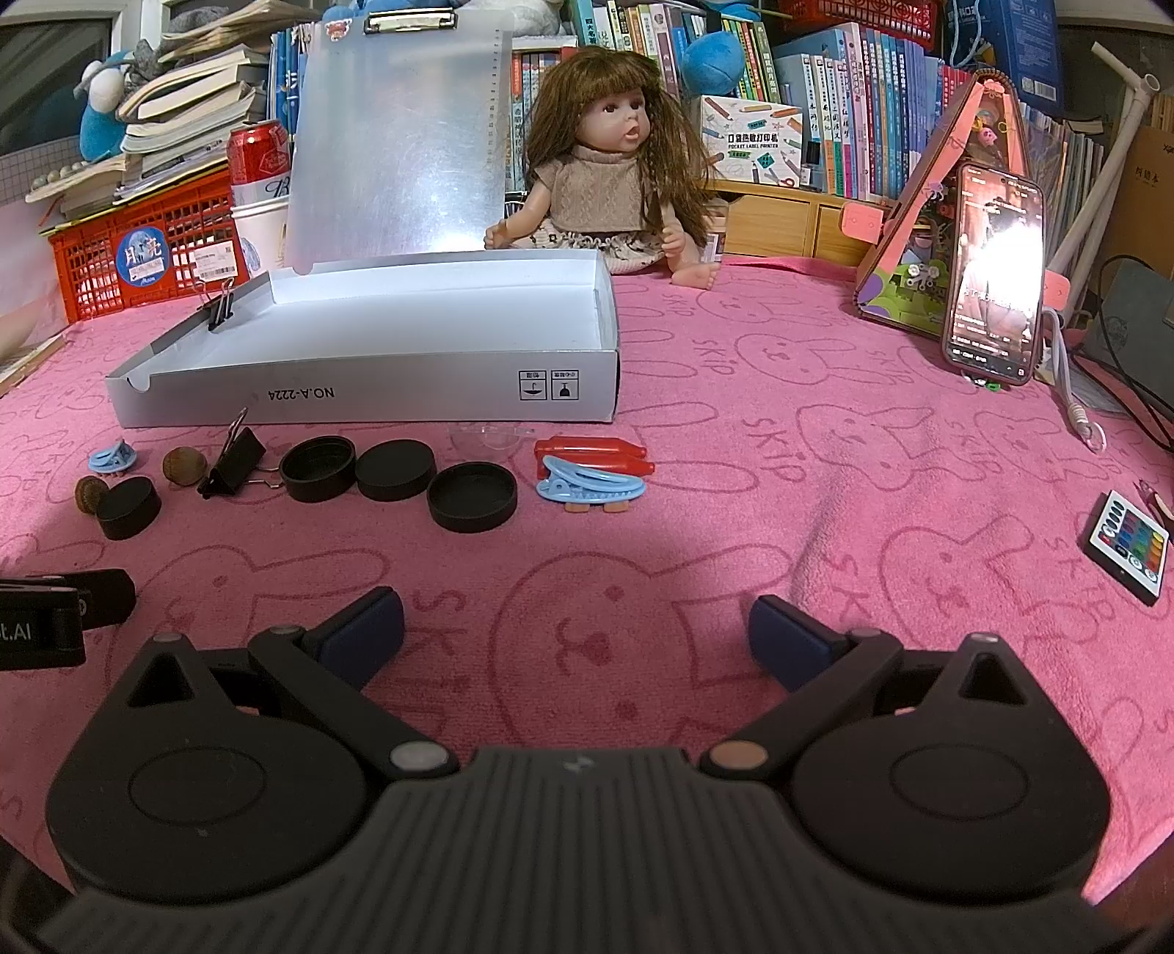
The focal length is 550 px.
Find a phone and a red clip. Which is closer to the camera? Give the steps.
Phone: pixel (995, 272), depth: about 30.2 cm
Red clip: pixel (591, 444), depth: about 22.4 cm
Compare the depths: 22.4 < 30.2
Answer: red clip
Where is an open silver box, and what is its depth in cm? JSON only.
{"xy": [367, 397], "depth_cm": 24.2}
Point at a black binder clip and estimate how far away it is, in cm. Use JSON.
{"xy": [233, 461], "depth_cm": 20.4}
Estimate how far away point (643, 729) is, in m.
0.13
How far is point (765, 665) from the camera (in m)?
0.13
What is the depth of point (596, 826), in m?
0.04
